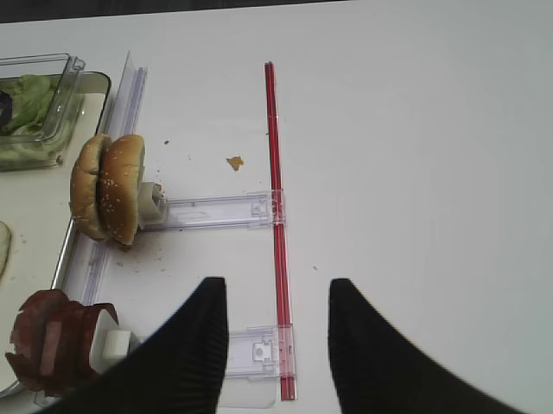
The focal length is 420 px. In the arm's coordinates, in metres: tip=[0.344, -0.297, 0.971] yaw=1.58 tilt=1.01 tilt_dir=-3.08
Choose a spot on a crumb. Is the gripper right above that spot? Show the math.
Crumb: pixel (234, 161)
Spot straight below the gripper: (303, 411)
Gap right in the image ≈ -0.063 m
Gap up in the image ≈ 0.233 m
Image right, in the arm's axes = (cos(yaw), sin(yaw)) = (cos(1.58), sin(1.58)) = (-0.009, 1.000)
Image up, in the arm's axes = (-sin(yaw), cos(yaw)) = (-1.000, -0.009)
Move = gap right * image right + gap up * image up = -0.063 * (-0.009, 1.000) + 0.233 * (-1.000, -0.009) = (-0.232, -0.065) m
Target = tip + move = (0.344, -0.297) + (-0.232, -0.065) = (0.112, -0.362) m
Distance to move = sqrt((-0.232)^2 + (-0.065)^2) = 0.241 m
Lined up (within 0.02 m)? 0.241 >= 0.02, so no
